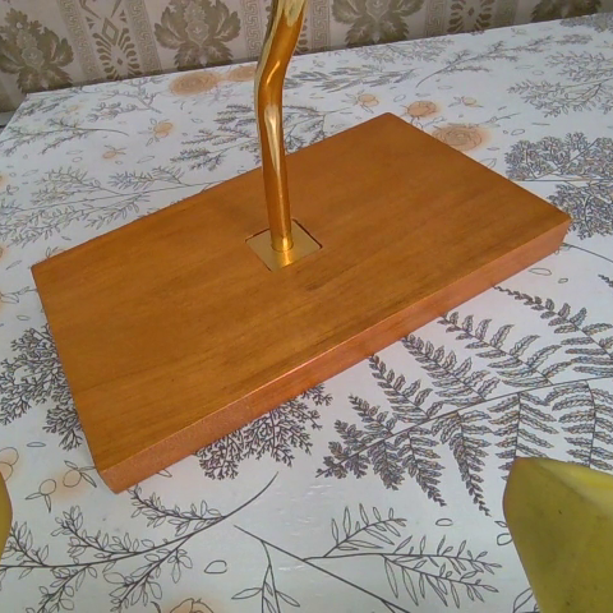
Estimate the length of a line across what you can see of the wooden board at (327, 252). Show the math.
Real size ~ 20.9 cm
Edge pixels: (69, 382), (490, 171)
Size in pixels = sqrt((490 - 69)**2 + (382 - 171)**2) = 471 px
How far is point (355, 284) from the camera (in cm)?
20.0
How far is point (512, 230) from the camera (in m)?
0.21
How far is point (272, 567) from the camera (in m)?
0.15
